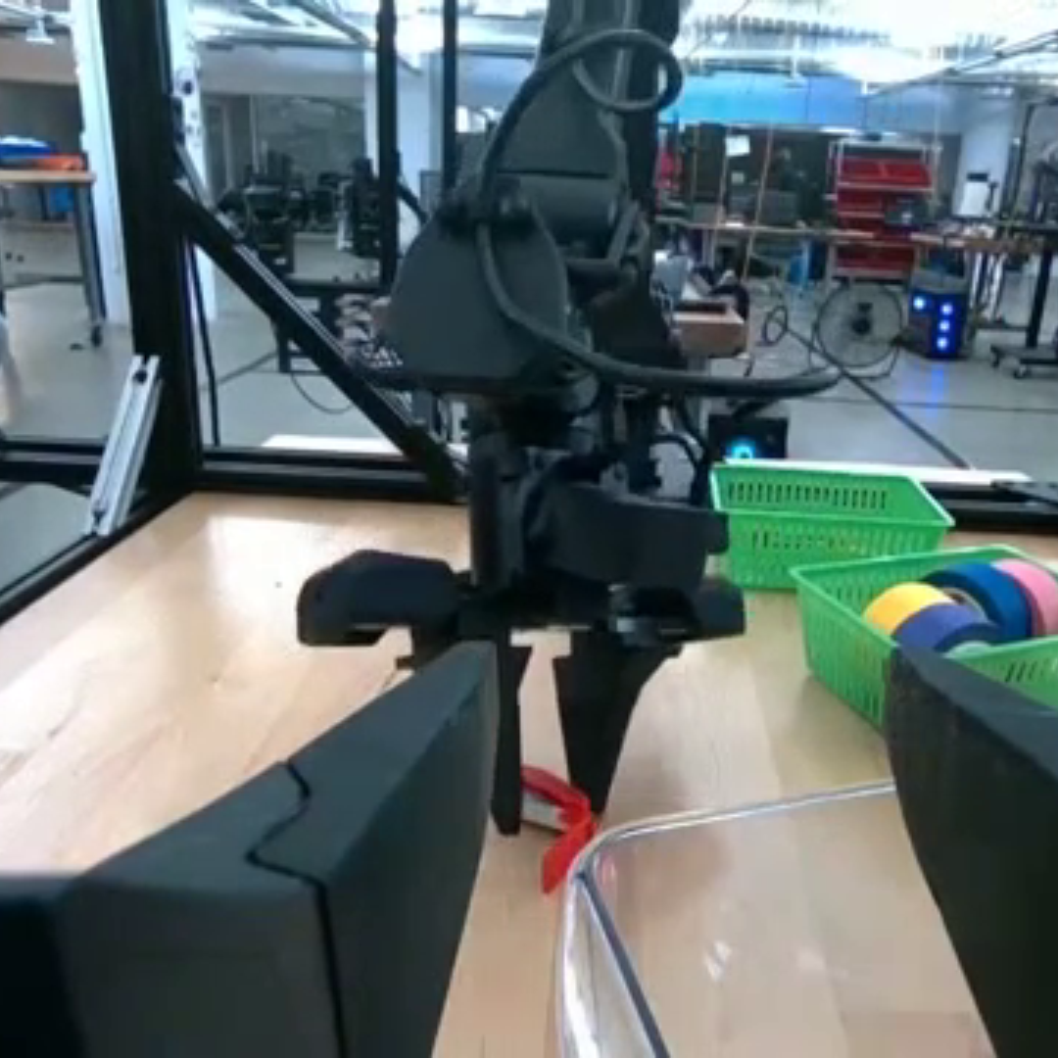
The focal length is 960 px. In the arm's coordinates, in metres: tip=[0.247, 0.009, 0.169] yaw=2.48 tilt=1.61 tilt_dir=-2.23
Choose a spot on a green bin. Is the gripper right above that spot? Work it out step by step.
Green bin: pixel (968, 612)
Spot straight below the gripper: below the picture
Error right in the picture: about 0.167 m
Error up in the picture: about 0.326 m
Picture right, in the arm's axes = (cos(yaw), sin(yaw)) = (cos(2.48), sin(2.48)) = (-0.789, 0.614)
Picture up, in the arm's axes = (-sin(yaw), cos(yaw)) = (-0.614, -0.789)
Move = error right * picture right + error up * picture up = 0.167 * (-0.789, 0.614) + 0.326 * (-0.614, -0.789) = (-0.332, -0.155) m
New position = tip + move = (0.247, 0.009) + (-0.332, -0.155) = (-0.085, -0.146) m
Length of the move = sqrt((-0.332)^2 + (-0.155)^2) = 0.366 m
Lined up (within 0.02 m)? 0.366 >= 0.02, so no
